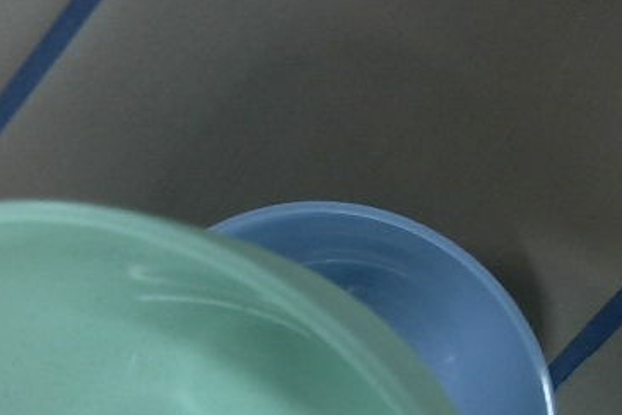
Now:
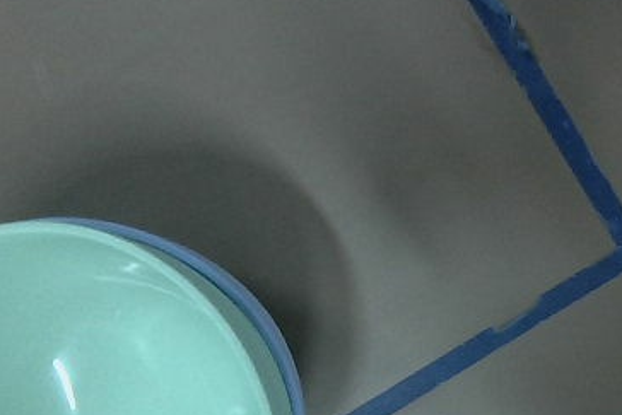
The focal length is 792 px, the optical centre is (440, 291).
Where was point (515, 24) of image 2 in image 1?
out of view
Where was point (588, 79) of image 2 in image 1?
out of view
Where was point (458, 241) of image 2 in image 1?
[621, 152]
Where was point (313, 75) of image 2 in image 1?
[432, 31]
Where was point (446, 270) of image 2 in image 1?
[616, 185]
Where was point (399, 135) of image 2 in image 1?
[532, 64]
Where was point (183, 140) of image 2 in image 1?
[323, 133]
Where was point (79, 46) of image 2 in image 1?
[202, 73]
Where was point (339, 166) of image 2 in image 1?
[480, 113]
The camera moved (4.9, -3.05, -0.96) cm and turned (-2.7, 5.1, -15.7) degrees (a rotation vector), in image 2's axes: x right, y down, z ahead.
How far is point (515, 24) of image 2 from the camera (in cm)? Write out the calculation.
Match in image 1: out of view, so can't triangulate
Estimated depth ≈ 30.4 cm
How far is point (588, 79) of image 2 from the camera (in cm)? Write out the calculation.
Match in image 1: out of view, so can't triangulate
Estimated depth ≈ 30.7 cm
